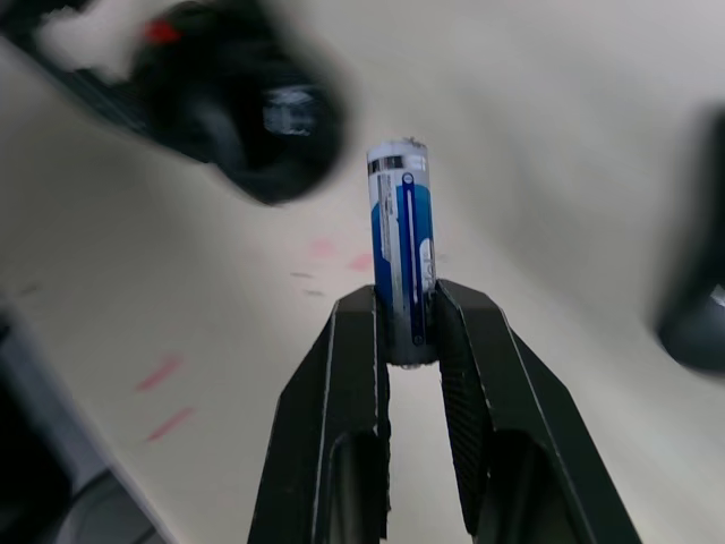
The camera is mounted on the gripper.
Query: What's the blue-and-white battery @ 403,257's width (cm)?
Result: 1.2 cm.
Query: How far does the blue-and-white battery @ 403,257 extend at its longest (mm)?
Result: 46 mm.
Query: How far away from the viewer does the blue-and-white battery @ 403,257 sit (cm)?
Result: 9.0 cm.
